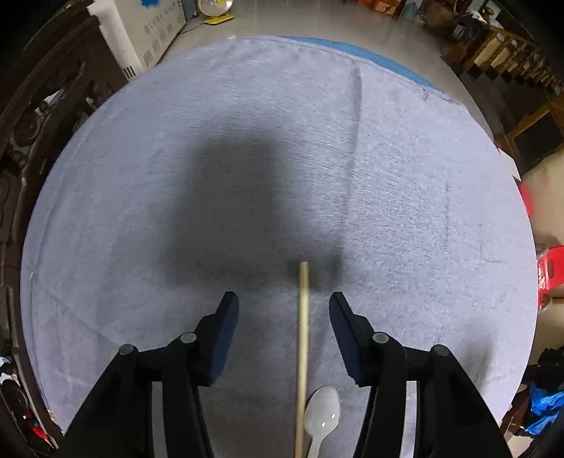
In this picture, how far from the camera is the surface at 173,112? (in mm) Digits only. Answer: 177
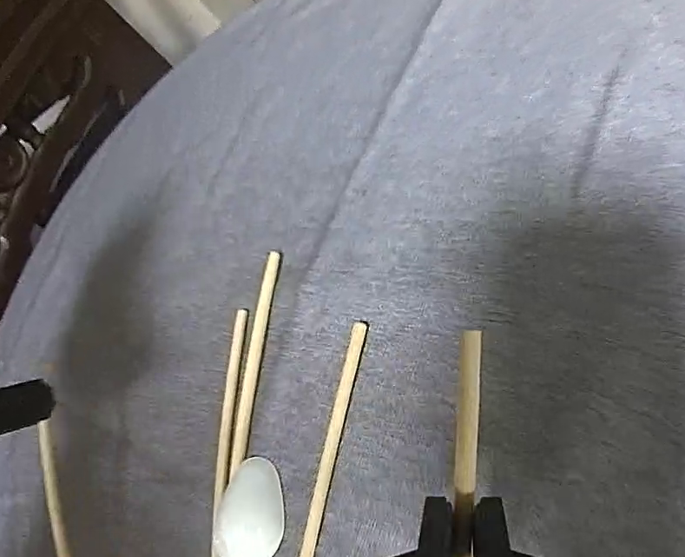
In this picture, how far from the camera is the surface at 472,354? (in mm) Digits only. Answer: 152
